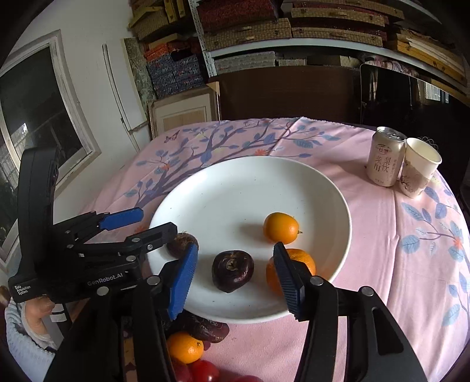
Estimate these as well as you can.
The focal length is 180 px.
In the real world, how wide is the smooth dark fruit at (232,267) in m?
0.043m
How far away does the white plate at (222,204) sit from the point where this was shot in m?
0.272m
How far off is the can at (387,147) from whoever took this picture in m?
0.193m
